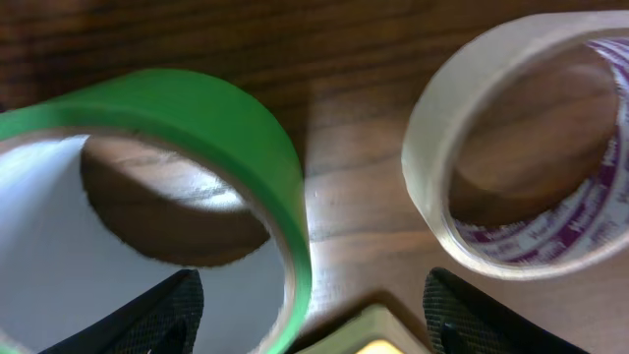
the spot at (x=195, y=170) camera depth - 0.118 m.
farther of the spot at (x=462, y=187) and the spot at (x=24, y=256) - The spot at (x=462, y=187).
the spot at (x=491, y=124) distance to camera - 0.118 m.
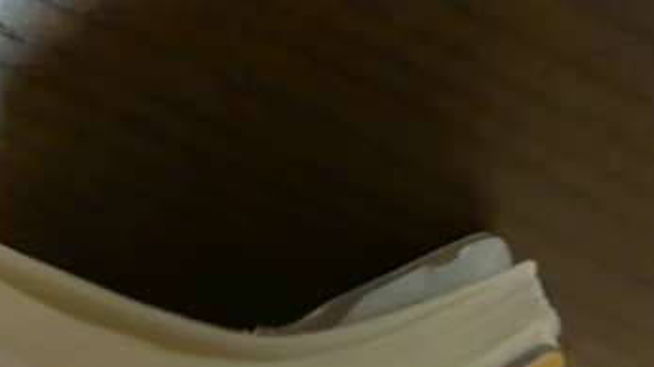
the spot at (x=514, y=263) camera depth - 0.085 m.
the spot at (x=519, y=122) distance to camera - 0.074 m.
